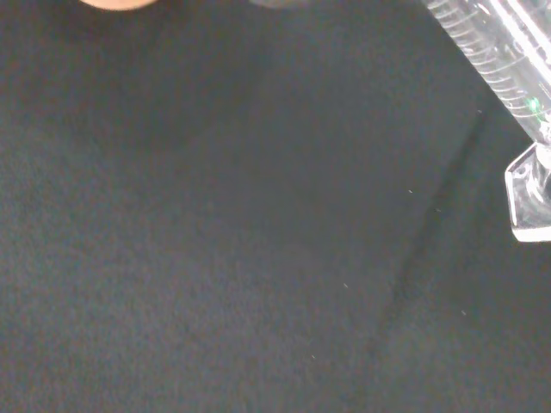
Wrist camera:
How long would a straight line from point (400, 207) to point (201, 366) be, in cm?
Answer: around 14.5 cm
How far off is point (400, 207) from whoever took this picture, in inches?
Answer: around 12.0 in
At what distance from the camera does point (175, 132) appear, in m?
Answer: around 0.291 m
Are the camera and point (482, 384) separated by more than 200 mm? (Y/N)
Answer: Y
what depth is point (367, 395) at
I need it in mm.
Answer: around 304 mm
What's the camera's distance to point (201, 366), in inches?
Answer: around 11.6 in
